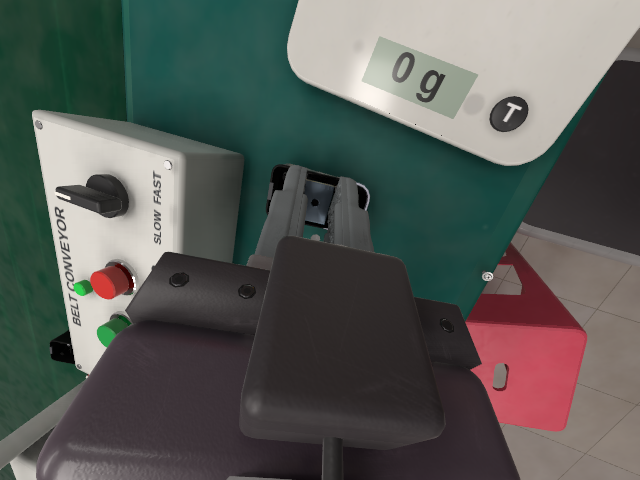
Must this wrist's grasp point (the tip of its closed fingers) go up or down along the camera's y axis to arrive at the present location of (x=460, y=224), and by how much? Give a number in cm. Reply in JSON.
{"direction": "down", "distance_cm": 1.9}

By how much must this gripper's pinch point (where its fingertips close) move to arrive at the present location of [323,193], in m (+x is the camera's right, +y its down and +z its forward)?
(0.003, 0.001, 0.005)

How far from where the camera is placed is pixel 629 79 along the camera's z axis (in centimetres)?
48.5

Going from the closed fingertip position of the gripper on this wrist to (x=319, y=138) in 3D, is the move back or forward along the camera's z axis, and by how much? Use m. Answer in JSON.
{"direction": "forward", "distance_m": 0.032}

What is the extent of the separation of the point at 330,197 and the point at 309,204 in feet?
0.05

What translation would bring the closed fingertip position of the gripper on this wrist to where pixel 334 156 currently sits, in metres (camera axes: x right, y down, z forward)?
(0.012, -0.033, 0.033)

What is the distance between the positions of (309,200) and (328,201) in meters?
0.01

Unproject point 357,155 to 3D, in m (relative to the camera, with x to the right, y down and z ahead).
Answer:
(0.028, -0.063, 0.184)

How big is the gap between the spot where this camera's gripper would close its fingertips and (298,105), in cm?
7.6

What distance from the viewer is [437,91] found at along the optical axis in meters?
0.14

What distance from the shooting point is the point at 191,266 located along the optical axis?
69 mm

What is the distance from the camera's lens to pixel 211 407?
0.05 metres

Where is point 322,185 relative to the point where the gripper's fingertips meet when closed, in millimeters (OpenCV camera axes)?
(2, -4, 3)

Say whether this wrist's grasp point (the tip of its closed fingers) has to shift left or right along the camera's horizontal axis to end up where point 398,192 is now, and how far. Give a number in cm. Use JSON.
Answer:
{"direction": "right", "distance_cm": 5.9}

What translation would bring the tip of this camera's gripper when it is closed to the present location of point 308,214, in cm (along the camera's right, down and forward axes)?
(-0.7, 1.4, 1.0)

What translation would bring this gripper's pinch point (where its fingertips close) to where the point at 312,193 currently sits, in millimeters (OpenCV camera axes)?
(-4, 1, 5)

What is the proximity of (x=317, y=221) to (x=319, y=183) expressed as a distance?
0.084 feet

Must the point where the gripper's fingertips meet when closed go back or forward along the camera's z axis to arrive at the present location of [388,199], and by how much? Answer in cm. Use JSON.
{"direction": "forward", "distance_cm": 3.2}

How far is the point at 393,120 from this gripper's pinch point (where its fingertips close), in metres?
0.07

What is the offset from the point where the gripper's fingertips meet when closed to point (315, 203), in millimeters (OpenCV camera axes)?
(-3, 3, 34)
